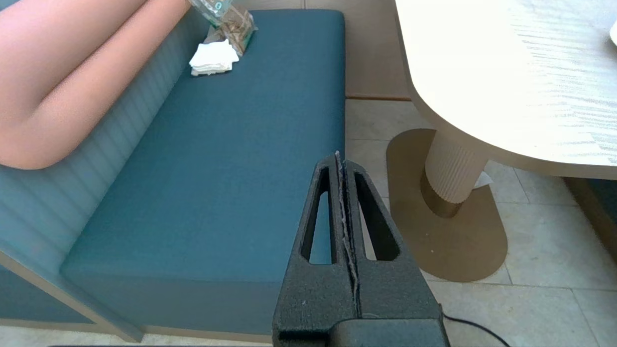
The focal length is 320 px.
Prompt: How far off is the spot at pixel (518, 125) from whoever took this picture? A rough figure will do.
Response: Roughly 37 centimeters from the viewpoint.

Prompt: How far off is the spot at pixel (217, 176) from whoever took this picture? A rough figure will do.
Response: Roughly 70 centimeters from the viewpoint.

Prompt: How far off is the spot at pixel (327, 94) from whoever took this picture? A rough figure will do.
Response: Roughly 89 centimeters from the viewpoint.

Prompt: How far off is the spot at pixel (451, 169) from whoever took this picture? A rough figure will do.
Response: Roughly 102 centimeters from the viewpoint.

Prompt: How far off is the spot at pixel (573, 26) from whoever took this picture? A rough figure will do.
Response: Roughly 54 centimeters from the viewpoint.

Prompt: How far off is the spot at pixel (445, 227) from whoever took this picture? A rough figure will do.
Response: Roughly 114 centimeters from the viewpoint.

